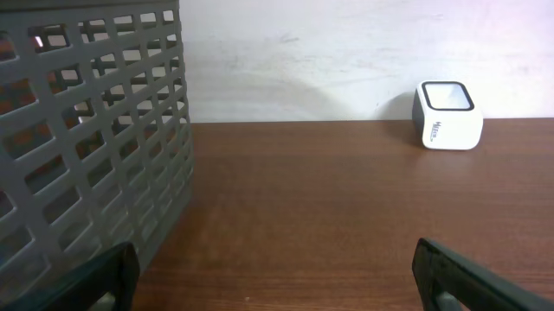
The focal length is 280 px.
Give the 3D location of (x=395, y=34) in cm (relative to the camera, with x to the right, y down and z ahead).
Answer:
(22.3, -23.3, 53.5)

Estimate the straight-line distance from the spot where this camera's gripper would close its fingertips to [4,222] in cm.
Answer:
13.7

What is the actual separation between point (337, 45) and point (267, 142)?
0.783 feet

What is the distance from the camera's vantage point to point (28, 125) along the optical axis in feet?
0.463

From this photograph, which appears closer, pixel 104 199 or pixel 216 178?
pixel 104 199

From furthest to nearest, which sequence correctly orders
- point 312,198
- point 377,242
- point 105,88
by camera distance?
point 312,198 → point 377,242 → point 105,88

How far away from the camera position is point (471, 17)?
1.666 feet

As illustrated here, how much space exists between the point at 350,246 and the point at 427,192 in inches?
6.23

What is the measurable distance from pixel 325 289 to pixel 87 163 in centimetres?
23.0

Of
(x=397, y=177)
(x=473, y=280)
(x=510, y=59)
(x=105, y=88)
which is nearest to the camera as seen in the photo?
(x=473, y=280)

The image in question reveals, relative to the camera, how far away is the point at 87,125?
177mm

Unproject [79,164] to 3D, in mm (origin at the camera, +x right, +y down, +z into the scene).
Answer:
(-124, 5, 173)

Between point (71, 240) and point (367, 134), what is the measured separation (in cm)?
50.5

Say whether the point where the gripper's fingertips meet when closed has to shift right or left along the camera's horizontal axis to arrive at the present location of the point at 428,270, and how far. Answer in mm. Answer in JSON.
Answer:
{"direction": "right", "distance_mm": 47}

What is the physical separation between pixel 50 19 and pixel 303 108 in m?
0.512

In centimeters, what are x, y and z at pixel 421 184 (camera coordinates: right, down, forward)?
(20.9, 4.1, 41.1)

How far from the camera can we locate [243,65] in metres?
0.592

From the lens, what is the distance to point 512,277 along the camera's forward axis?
27.4 centimetres

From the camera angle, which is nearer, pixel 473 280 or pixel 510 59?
pixel 473 280

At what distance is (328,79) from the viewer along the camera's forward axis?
0.591m

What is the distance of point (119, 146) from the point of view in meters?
0.206

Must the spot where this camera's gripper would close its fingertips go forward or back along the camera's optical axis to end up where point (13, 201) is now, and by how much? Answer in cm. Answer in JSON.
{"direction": "forward", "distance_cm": 4.2}

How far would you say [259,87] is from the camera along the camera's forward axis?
0.614 metres

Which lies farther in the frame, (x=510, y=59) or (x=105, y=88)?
(x=510, y=59)

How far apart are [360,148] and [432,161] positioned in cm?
11.9

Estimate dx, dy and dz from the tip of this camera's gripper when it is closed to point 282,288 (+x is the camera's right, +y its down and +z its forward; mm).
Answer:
(5, 97, 181)

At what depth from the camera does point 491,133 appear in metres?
0.540
